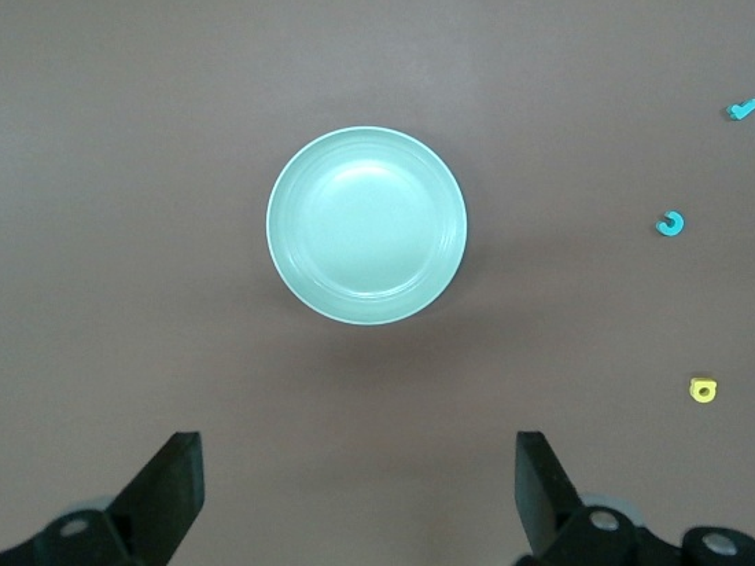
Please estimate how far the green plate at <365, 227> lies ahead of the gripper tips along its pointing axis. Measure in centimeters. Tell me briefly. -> I'd say 38.5 cm.
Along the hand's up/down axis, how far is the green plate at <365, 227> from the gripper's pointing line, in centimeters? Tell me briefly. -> Shift 4.4 cm up to line up.
